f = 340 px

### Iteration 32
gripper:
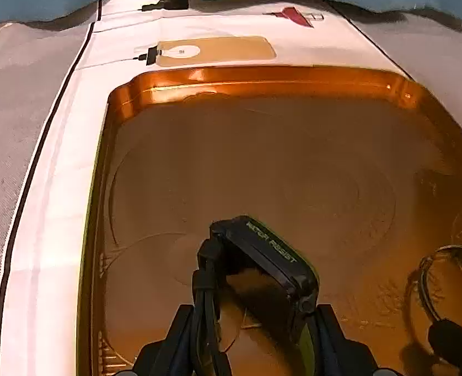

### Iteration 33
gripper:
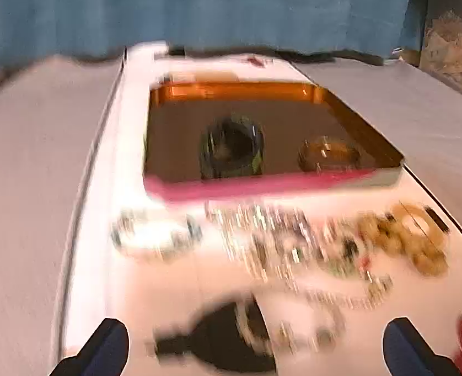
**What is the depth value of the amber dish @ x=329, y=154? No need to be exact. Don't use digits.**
thirty-three centimetres

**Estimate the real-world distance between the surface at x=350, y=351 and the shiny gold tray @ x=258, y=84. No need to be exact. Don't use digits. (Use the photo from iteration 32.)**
twenty-two centimetres

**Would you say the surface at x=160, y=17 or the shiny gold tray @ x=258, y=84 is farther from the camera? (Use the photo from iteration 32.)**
the surface at x=160, y=17

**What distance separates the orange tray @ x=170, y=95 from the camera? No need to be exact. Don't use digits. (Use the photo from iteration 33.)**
forty-six centimetres

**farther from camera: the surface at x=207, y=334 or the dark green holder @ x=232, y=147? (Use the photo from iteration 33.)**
the dark green holder @ x=232, y=147

